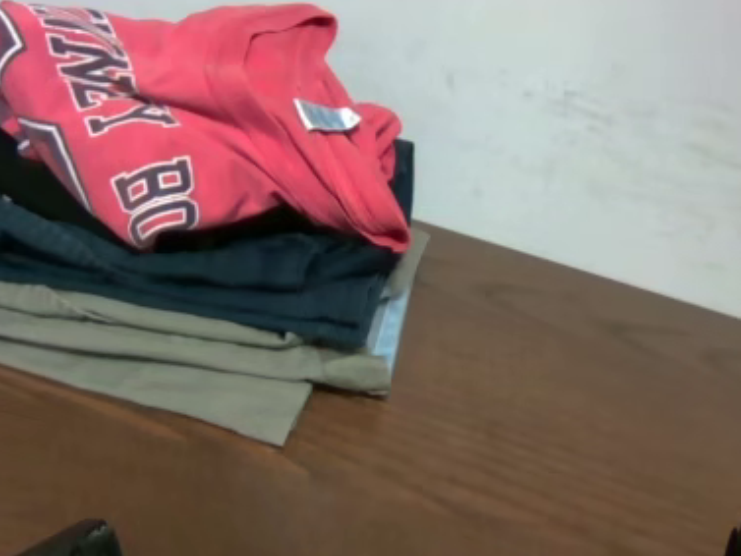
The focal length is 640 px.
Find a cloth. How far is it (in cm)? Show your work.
Pixel: (150, 105)
Opposite edges: (0, 126), (399, 129)
Span in the image = √((399 − 0)² + (129 − 126)²) = 399 px
Actual span ≈ 22.8 cm
Distance = focal length × actual span ÷ span in the image = 640 × 22.8 ÷ 399 = 36.6 cm
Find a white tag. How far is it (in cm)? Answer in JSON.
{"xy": [325, 118], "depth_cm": 38.0}
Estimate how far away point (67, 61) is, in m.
0.336
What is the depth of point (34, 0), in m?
0.554
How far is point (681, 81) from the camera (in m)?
0.540
